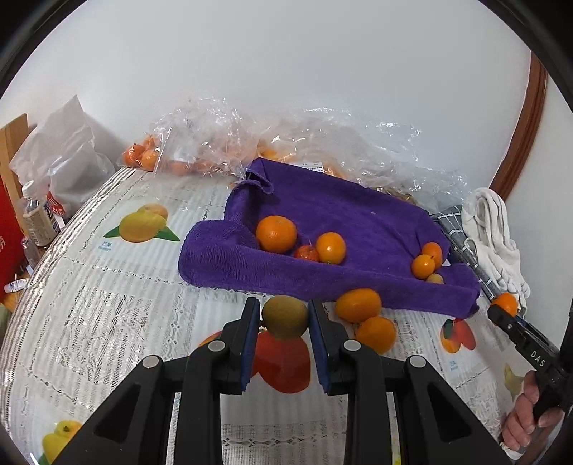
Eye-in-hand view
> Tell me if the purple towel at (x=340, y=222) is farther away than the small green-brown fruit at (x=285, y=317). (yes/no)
yes
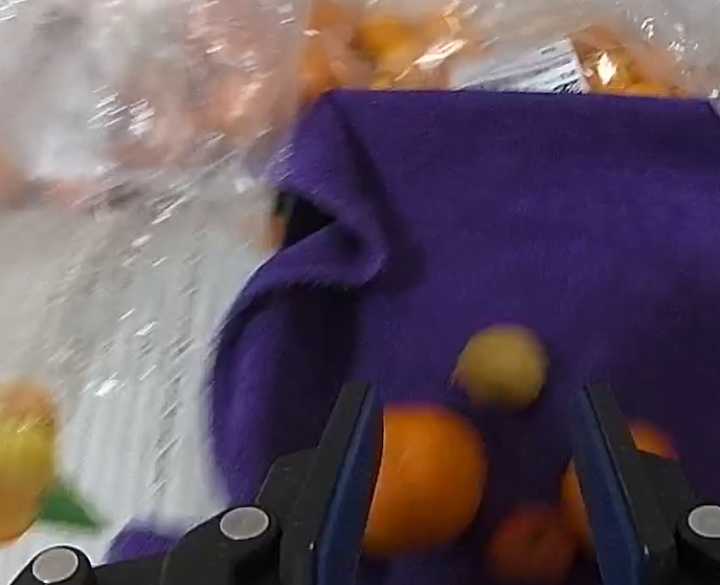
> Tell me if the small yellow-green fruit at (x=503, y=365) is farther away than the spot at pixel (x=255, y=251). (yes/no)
no
